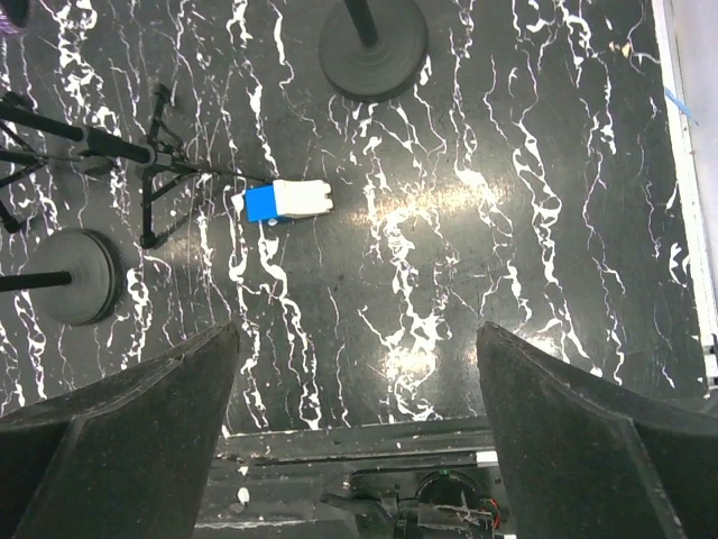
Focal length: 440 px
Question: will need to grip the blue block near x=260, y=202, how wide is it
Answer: about 3.2 centimeters

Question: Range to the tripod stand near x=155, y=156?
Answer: about 39.7 centimeters

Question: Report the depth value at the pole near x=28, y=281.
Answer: about 45.2 centimeters

